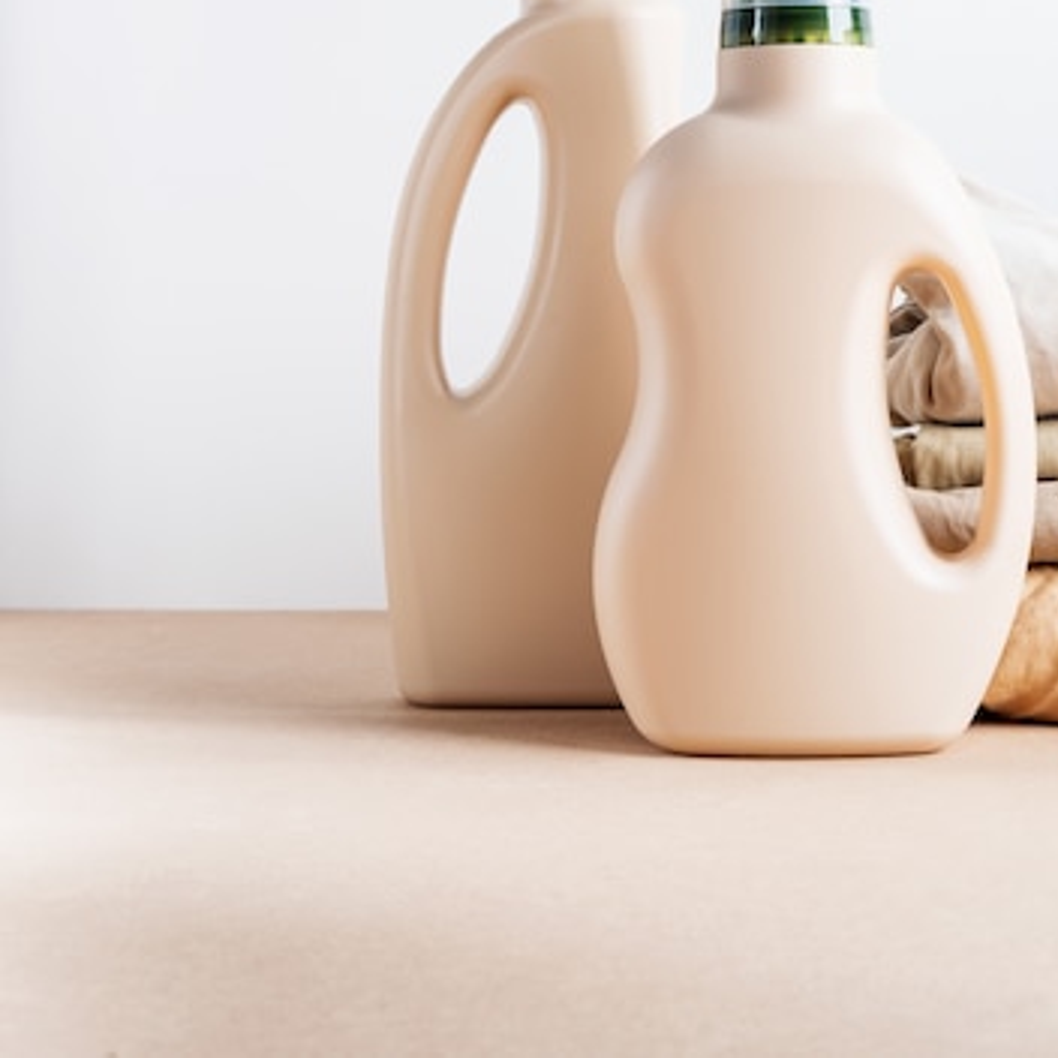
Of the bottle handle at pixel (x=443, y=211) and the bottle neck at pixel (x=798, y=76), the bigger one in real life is the bottle handle.
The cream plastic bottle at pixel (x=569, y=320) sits 1.43 m from the camera.
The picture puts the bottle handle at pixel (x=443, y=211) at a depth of 1.44 m.
